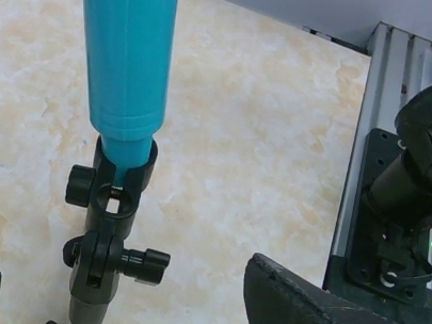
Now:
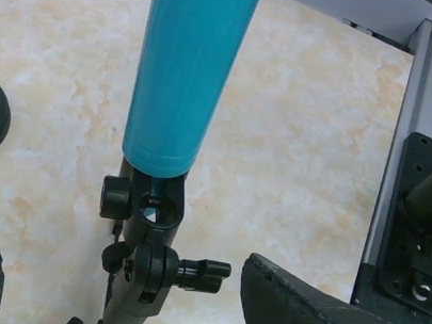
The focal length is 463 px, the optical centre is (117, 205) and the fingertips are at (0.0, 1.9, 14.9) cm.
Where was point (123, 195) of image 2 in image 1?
[85, 184]
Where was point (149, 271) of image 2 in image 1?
[93, 254]
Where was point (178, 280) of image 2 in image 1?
[122, 267]
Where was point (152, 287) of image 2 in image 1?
[95, 270]
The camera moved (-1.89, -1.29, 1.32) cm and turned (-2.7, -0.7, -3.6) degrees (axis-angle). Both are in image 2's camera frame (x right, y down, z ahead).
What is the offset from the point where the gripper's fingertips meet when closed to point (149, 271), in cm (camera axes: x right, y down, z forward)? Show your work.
Same point in image 1: (93, 254)
Lens distortion: small
Corrected for the turn = (93, 254) rotated by (2.7, 0.7, 3.6) degrees = (96, 231)
Shift in x = 96 - 149 = -53 px
Pixels from centre = 96 - 117 = -21 px
Depth = (focal length * move right - pixels from centre * move ahead) / shift = (463 * (-1.89) - (-21) * 1.32) / (-53) = (-875.07 - (-27.72)) / (-53) = -847.35 / (-53) = 16.0 cm
Right of the camera = (x - centre x) * depth / focal length = (149 - 117) * 16.0 / 463 = 1.1 cm
Down from the camera = (y - centre y) * depth / focal length = (271 - 205) * 16.0 / 463 = 2.3 cm
Offset = (right, down, depth) - fingertips = (1.1, 2.3, 16.0) - (0.0, 1.9, 14.9) = (1.1, 0.4, 1.1) cm
If I closed now, would that point be between the fingertips? maybe
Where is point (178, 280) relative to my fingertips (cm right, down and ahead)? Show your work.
Same point in image 1: (122, 267)
Lens distortion: small
Corrected for the turn = (122, 267) rotated by (2.7, 0.7, 3.6) degrees = (124, 245)
Shift in x = 124 - 178 = -54 px
Pixels from centre = 124 - 117 = 7 px
Depth = (focal length * move right - pixels from centre * move ahead) / shift = (463 * (-1.89) - 7 * 1.32) / (-54) = (-875.07 - 9.24) / (-54) = -884.31 / (-54) = 16.4 cm
Right of the camera = (x - centre x) * depth / focal length = (178 - 117) * 16.4 / 463 = 2.2 cm
Down from the camera = (y - centre y) * depth / focal length = (280 - 205) * 16.4 / 463 = 2.7 cm
Offset = (right, down, depth) - fingertips = (2.2, 2.7, 16.4) - (0.0, 1.9, 14.9) = (2.2, 0.8, 1.5) cm
If I closed now, would that point be between the fingertips? maybe
